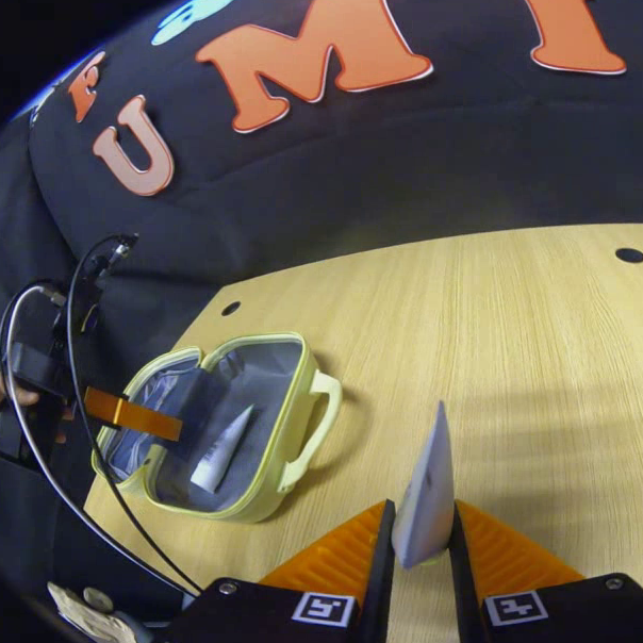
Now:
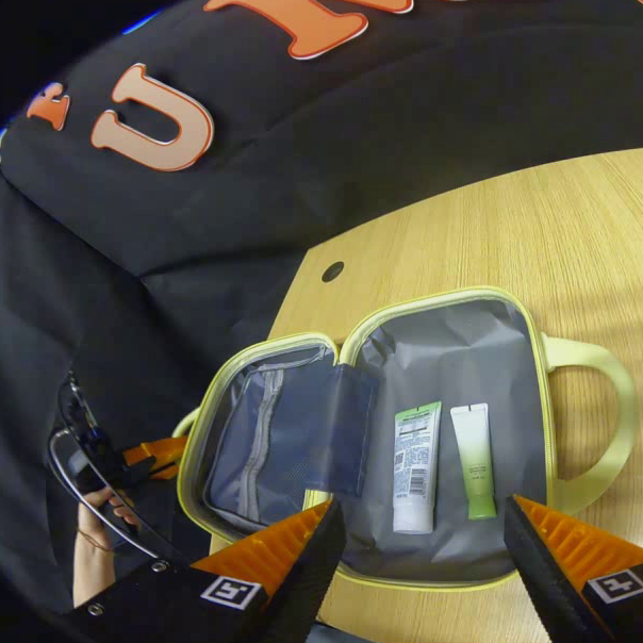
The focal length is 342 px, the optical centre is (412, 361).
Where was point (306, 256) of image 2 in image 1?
[218, 292]
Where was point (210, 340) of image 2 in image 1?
[131, 344]
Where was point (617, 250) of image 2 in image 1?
[416, 317]
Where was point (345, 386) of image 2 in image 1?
[197, 384]
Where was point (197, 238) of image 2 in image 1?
[141, 258]
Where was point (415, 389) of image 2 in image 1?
[244, 398]
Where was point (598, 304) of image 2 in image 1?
[379, 355]
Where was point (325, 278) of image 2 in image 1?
[224, 312]
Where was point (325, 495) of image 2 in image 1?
[158, 452]
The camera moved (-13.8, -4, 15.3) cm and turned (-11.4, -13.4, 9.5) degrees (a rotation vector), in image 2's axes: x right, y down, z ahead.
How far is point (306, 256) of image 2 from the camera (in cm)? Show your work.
In image 1: (218, 292)
Lens distortion: too large to triangulate
Depth by eye: about 72.5 cm
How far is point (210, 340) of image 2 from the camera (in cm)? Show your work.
In image 1: (131, 344)
Lens distortion: too large to triangulate
Depth by eye: about 78.4 cm
